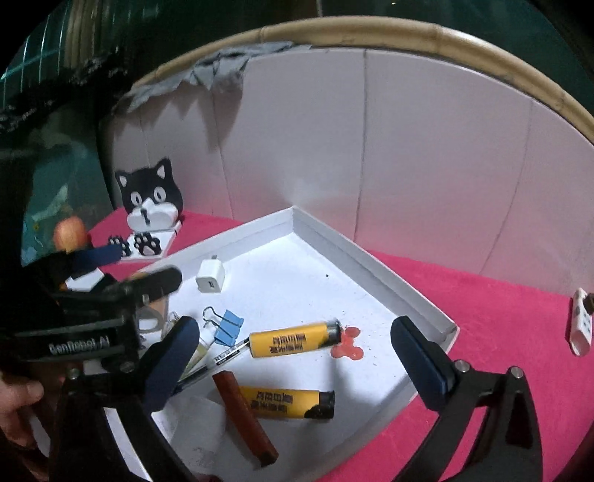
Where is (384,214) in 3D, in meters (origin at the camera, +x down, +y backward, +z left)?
(-0.042, -0.259, -0.108)

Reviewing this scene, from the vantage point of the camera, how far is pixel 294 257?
28.7 centimetres

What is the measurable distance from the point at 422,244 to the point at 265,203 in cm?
22.0

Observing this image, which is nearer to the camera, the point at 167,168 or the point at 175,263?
the point at 175,263

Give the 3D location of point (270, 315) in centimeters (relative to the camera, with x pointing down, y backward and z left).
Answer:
(6.5, -22.1, 2.4)

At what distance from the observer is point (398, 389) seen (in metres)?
0.15

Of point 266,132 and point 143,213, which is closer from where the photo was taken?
point 266,132

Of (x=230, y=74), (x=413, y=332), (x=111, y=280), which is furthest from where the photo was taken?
(x=111, y=280)

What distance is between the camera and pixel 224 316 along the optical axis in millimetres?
203

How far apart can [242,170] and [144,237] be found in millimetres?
166

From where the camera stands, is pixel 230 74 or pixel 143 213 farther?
pixel 143 213

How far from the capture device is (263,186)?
30.3cm

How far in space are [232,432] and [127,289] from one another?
0.13 m

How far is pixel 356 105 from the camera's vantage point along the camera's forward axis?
0.20 meters

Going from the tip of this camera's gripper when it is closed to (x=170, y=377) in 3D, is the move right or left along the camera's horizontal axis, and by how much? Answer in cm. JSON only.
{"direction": "left", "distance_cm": 5.2}

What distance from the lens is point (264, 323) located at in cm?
21.3

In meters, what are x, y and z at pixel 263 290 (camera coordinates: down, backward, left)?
(0.045, -0.247, 0.034)

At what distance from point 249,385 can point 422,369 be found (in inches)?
5.62

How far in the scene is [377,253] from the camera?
28.8cm

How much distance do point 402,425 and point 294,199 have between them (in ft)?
0.93

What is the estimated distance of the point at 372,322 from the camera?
0.21m

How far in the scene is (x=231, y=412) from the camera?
124 millimetres

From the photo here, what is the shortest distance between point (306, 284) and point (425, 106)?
0.23 metres

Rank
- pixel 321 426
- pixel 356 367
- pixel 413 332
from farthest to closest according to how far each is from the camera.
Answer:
pixel 356 367 > pixel 321 426 > pixel 413 332

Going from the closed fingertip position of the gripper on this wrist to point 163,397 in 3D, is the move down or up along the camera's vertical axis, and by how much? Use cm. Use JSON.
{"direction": "down", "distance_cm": 2.1}

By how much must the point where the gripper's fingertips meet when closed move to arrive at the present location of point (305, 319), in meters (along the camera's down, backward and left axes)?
(0.032, -0.086, -0.009)

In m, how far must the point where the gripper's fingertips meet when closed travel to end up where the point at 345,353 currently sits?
0.09
